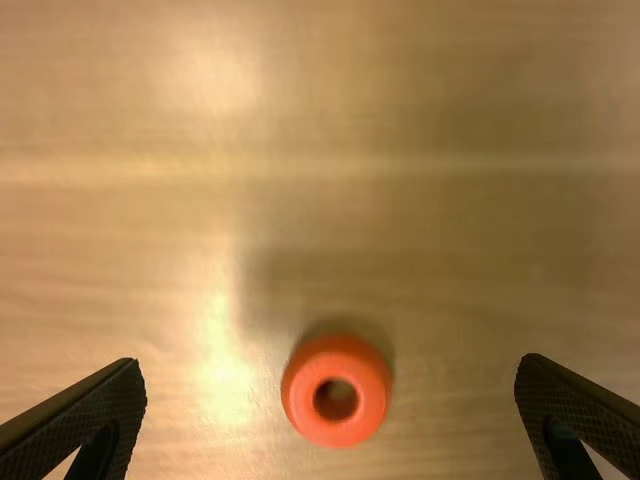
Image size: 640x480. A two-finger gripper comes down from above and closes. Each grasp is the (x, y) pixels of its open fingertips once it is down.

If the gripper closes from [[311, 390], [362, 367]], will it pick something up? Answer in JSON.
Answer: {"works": false, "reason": "too_narrow"}

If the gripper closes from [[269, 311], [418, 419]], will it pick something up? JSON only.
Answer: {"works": true}

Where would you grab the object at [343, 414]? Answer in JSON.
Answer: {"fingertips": [[259, 382], [416, 376]]}

